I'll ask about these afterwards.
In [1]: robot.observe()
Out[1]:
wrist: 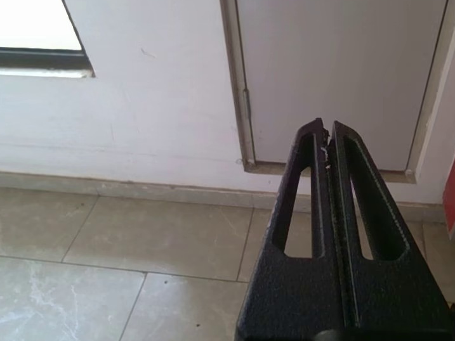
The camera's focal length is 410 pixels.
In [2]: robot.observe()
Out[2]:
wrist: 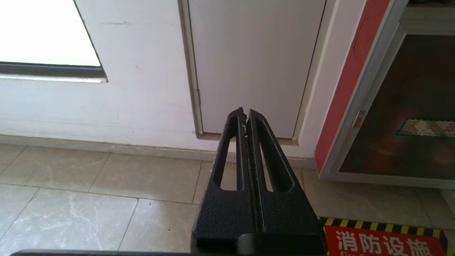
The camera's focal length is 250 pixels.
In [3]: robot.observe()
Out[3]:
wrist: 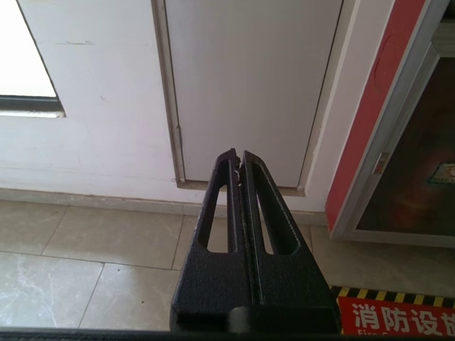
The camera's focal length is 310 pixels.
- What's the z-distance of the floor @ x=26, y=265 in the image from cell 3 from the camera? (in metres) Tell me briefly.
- The depth is 1.29 m.
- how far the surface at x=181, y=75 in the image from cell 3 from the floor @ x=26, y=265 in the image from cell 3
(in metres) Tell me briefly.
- About 1.07 m apart.
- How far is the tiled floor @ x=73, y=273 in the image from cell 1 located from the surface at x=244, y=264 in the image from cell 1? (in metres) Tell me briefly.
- It's about 0.56 m.
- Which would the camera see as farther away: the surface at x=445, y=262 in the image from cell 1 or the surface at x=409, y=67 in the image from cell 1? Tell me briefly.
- My answer is the surface at x=445, y=262 in the image from cell 1.
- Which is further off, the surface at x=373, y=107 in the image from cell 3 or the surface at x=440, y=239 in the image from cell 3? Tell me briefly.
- It's the surface at x=440, y=239 in the image from cell 3.
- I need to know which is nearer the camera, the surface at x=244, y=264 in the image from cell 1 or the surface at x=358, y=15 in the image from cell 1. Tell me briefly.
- the surface at x=358, y=15 in the image from cell 1
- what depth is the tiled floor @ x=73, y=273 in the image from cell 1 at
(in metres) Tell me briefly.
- Around 1.45 m.
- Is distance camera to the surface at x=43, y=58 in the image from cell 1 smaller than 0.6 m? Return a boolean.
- false
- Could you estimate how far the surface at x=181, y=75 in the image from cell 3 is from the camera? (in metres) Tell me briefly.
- 1.04 m or so.
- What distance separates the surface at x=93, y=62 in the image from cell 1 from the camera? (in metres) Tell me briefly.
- Looks like 1.21 m.
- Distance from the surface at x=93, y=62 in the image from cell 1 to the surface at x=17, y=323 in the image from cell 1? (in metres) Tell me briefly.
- Best guess: 0.82 m.
